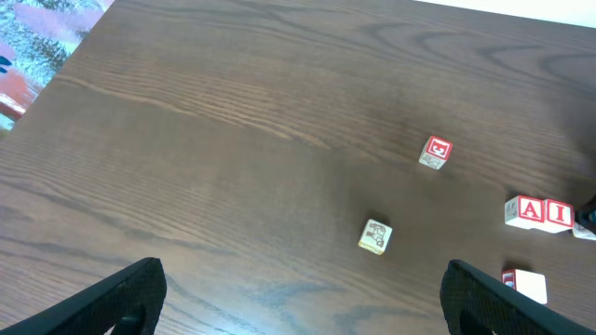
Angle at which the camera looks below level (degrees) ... 66 deg
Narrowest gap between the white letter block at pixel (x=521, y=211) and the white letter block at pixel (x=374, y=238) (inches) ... 6 in
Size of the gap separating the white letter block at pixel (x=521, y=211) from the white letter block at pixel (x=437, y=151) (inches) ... 4 in
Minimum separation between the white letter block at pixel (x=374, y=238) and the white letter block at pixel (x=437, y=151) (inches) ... 5 in
